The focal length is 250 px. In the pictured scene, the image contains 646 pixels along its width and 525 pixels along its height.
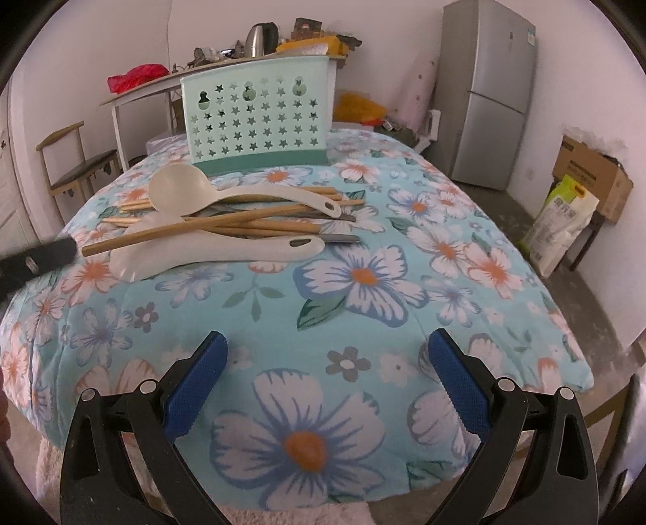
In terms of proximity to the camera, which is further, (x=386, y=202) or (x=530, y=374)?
(x=386, y=202)

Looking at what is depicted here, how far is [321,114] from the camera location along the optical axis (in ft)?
0.820

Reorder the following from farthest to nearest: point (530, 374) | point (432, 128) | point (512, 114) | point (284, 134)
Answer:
point (432, 128) > point (512, 114) > point (284, 134) > point (530, 374)

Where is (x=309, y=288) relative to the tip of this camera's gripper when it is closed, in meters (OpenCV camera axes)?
(-0.012, -0.024, 0.006)

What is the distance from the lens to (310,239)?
6.14 inches

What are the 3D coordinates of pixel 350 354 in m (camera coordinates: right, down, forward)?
(0.009, 0.040, 0.105)

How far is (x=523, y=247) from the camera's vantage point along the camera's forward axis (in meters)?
1.028

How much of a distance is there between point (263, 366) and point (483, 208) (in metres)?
1.728

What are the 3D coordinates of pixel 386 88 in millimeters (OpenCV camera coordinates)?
(487, -1517, 1692)

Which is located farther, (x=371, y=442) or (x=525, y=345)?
(x=525, y=345)

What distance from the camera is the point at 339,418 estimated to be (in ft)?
0.270

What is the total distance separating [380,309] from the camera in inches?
5.05

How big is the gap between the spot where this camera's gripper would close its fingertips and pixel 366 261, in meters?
0.054

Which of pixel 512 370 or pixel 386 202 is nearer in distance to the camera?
pixel 512 370

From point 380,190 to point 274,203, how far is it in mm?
114

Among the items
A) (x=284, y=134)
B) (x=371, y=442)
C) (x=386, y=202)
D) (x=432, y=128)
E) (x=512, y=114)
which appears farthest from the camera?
(x=432, y=128)

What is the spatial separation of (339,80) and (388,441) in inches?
88.38

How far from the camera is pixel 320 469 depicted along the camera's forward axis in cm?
6.7

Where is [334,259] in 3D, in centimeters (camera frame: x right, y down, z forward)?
(0.3, -0.4, 15.5)

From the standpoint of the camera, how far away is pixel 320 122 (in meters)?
0.256

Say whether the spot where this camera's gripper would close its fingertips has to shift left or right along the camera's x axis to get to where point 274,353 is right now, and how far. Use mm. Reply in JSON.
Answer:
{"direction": "left", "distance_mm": 26}

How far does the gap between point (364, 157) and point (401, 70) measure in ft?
6.658

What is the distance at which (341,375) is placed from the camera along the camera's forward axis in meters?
0.097

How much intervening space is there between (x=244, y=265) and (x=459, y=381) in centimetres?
12.8

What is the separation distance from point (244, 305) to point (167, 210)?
12.2cm

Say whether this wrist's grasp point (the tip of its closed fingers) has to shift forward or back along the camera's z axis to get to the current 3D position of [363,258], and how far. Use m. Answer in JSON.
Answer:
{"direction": "forward", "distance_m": 0.030}

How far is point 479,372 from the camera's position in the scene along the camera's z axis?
0.226 feet
